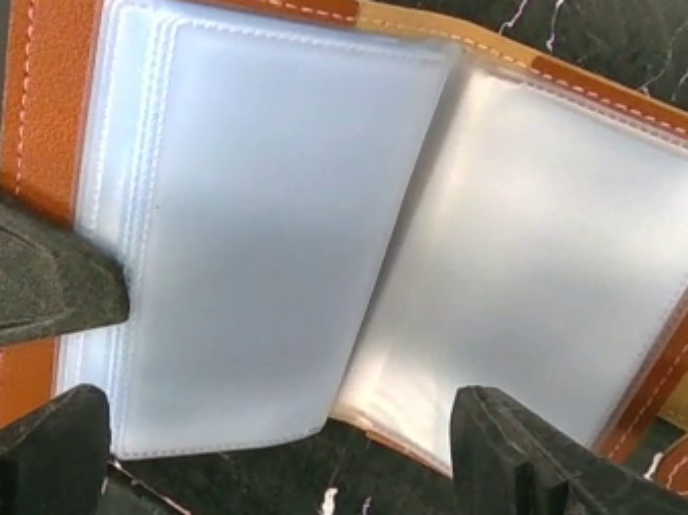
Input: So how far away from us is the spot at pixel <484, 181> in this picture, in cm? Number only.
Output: 17.1
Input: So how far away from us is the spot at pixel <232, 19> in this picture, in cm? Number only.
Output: 13.6
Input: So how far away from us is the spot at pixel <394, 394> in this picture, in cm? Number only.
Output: 19.6
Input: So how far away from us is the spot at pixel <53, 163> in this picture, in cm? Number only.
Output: 14.3
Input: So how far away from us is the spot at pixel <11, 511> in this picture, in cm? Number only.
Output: 9.6
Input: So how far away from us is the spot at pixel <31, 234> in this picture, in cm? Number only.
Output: 14.2
